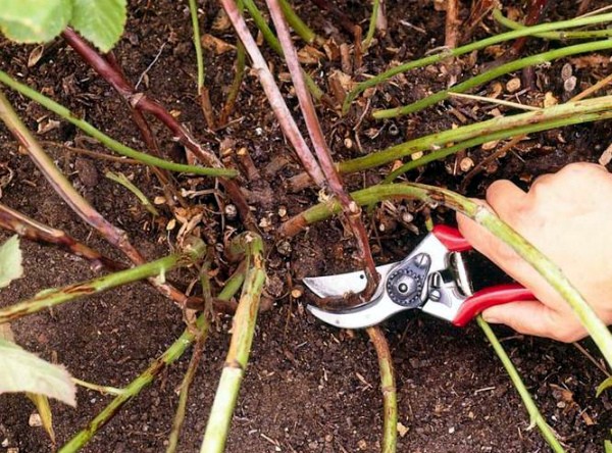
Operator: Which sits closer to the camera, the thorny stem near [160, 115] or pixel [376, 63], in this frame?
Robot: The thorny stem near [160, 115].
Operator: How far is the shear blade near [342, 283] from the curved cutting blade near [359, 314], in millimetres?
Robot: Around 28 mm.
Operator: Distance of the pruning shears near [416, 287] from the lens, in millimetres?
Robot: Around 817 mm.
